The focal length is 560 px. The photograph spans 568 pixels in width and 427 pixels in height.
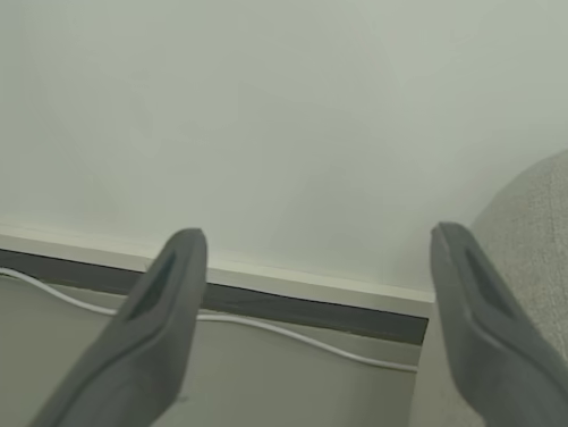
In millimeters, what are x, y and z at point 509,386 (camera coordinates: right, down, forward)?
(30, 23, 74)

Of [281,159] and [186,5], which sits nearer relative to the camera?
[186,5]

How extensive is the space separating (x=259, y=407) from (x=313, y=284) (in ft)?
0.45

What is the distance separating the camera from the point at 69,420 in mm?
70

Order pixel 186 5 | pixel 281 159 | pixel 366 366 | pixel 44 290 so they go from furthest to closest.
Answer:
pixel 44 290
pixel 366 366
pixel 281 159
pixel 186 5

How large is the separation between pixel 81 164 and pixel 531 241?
1.549 feet

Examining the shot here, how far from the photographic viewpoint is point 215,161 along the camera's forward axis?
54.5cm

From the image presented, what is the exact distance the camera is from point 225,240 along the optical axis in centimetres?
60.9

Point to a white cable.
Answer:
(67, 299)

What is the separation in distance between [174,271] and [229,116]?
1.400ft

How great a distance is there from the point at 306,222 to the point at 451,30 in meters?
0.24

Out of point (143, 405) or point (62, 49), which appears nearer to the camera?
point (143, 405)

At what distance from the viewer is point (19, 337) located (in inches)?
25.14

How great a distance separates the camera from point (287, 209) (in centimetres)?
56.2

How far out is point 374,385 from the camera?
58.7cm

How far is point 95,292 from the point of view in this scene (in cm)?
68.8

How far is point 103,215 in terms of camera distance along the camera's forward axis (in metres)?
0.63

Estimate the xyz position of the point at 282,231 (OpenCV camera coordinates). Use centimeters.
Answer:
(-0.3, 1.7, 58.2)
